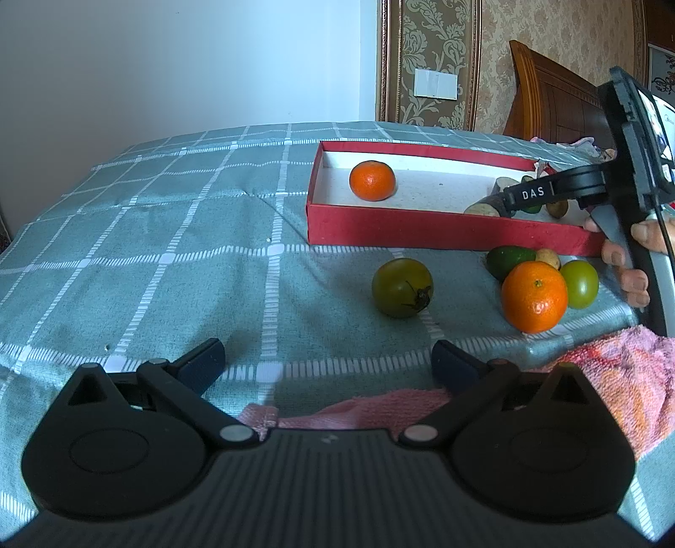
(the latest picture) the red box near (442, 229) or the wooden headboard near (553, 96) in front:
The red box.
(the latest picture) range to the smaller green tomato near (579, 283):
16 centimetres.
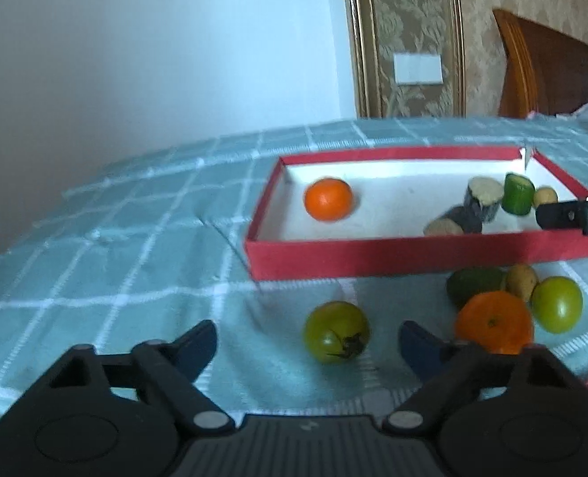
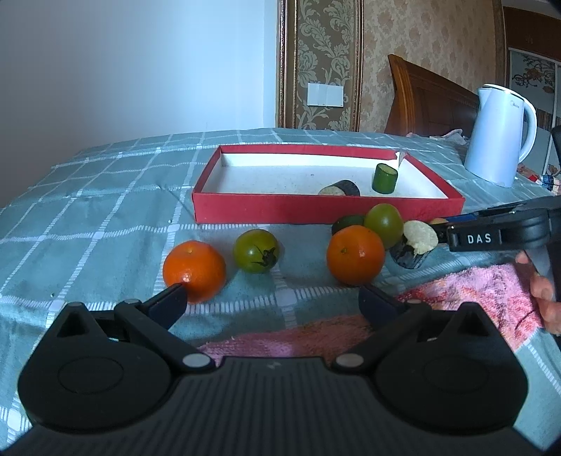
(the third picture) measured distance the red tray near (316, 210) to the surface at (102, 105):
86 centimetres.
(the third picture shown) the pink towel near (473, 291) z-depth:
15 centimetres.
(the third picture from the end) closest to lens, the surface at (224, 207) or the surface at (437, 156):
The surface at (224, 207).
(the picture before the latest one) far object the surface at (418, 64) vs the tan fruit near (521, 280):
The surface at (418, 64).
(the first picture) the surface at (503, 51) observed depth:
88 centimetres.
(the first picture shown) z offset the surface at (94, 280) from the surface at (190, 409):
13 centimetres.
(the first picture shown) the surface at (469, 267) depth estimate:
22 centimetres.
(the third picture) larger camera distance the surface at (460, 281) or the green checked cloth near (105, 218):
The green checked cloth near (105, 218).
